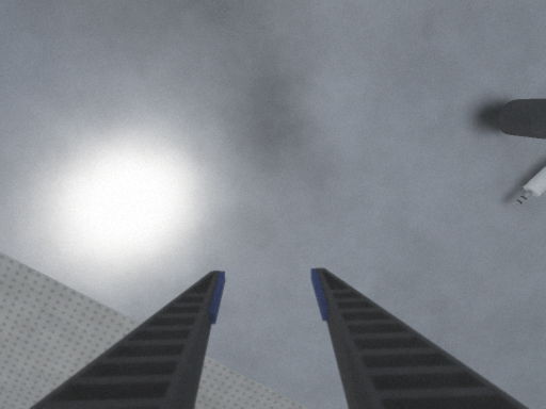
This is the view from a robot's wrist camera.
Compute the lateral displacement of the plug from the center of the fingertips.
172 millimetres right
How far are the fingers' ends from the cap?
175 millimetres
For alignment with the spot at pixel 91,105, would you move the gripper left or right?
Left
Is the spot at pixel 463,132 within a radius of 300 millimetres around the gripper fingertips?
Yes
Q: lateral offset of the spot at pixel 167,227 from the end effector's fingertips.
69 millimetres left
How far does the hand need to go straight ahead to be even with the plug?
97 millimetres
